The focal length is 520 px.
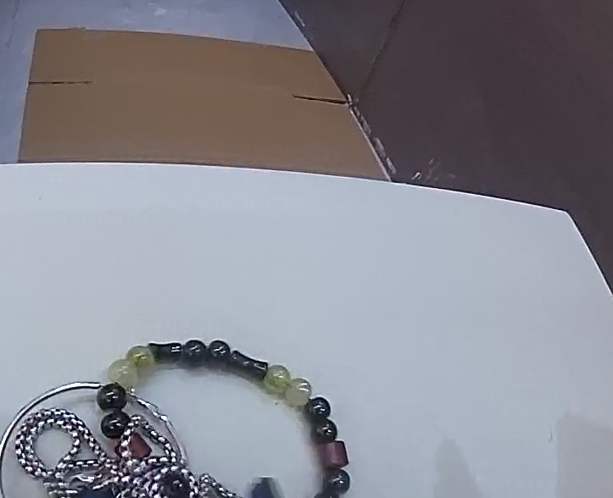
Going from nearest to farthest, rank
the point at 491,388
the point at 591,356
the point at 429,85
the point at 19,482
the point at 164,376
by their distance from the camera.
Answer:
the point at 19,482
the point at 164,376
the point at 491,388
the point at 591,356
the point at 429,85

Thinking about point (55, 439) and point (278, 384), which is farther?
point (278, 384)

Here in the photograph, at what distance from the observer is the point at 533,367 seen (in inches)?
8.13

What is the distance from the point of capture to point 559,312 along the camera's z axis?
9.35 inches

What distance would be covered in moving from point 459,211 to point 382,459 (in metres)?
0.14

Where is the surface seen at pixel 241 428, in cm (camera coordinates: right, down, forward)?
(-1.8, 5.1, 14.2)

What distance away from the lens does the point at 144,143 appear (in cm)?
87.8

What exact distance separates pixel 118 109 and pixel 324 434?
0.91 m

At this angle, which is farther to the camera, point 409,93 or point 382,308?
point 409,93

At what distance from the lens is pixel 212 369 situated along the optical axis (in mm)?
150

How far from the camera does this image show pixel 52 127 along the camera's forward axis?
32.89 inches

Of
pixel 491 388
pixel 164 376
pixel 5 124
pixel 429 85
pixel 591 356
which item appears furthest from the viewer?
pixel 429 85

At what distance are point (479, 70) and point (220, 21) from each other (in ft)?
2.46

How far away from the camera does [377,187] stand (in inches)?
9.39

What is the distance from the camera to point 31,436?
0.12 metres

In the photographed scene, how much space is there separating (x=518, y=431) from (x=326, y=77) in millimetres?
1180

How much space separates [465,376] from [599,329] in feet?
0.37

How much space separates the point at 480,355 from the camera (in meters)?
0.20

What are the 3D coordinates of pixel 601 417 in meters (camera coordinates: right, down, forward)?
(0.142, 0.066, 0.207)

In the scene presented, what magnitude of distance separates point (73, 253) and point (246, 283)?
0.06m

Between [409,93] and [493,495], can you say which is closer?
[493,495]

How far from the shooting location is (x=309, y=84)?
1203 mm

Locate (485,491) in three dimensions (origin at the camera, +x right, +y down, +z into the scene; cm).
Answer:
(6.6, 7.8, 16.0)
